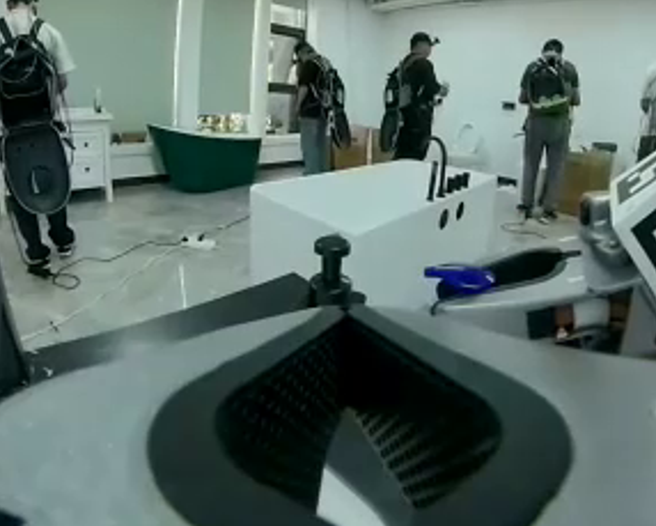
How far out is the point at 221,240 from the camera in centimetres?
243.9

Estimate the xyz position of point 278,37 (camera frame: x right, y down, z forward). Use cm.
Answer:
(-68.6, -288.8, 381.8)

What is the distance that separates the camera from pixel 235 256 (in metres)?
2.241

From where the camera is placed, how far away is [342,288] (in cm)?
36.9

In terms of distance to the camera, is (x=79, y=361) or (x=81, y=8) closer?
(x=79, y=361)

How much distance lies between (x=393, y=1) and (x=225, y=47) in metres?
2.601

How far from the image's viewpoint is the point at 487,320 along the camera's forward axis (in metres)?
0.216

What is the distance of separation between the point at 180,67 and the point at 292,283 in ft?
12.270

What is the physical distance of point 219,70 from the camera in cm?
356.4

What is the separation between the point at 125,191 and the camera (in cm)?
314.0

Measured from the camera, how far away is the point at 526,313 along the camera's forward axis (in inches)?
7.98

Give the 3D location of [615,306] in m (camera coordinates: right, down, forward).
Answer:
(0.167, 0.038, 0.177)

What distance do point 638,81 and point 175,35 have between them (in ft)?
17.434

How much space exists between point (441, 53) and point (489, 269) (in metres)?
5.010

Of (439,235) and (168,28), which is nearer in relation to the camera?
(439,235)

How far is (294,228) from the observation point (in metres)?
1.464

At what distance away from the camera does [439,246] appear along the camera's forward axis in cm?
176.8

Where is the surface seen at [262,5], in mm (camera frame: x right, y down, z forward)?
(-867, -3117, 3422)

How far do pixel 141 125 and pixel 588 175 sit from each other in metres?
4.763

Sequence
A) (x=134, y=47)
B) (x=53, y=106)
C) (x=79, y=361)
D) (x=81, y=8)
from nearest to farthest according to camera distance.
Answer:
(x=79, y=361) < (x=53, y=106) < (x=81, y=8) < (x=134, y=47)

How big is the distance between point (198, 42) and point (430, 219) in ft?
10.916

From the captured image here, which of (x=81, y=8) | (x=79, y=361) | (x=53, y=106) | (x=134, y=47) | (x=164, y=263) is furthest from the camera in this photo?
(x=134, y=47)

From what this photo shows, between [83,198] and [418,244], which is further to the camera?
[83,198]
